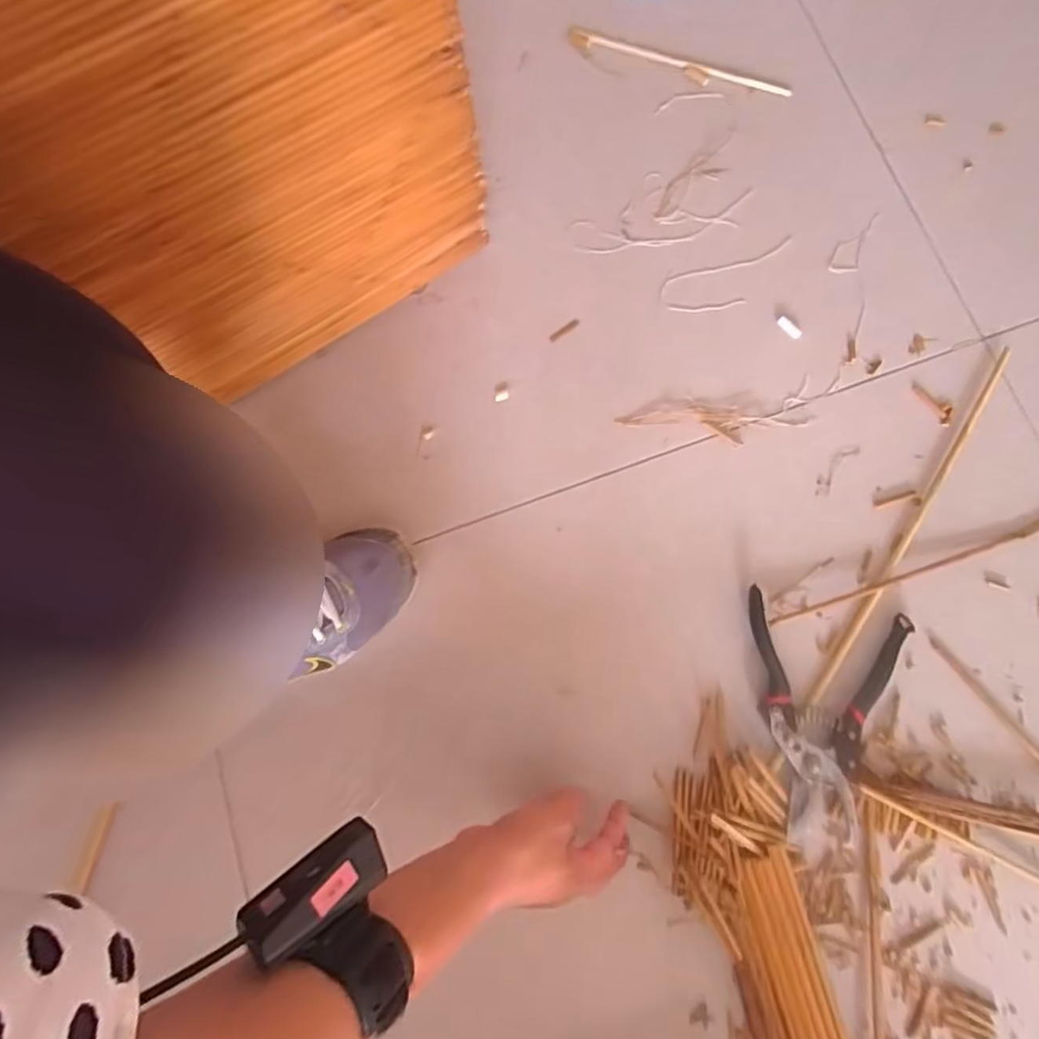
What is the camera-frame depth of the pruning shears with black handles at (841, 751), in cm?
53.9
